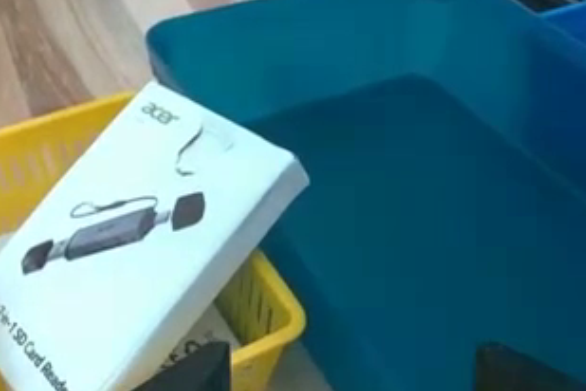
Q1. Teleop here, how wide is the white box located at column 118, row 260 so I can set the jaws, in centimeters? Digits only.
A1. 11.7

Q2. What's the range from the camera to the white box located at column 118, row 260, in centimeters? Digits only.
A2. 21.3

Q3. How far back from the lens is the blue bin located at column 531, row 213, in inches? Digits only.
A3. 12.3

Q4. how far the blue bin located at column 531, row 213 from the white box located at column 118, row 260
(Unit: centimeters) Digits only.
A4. 20.8

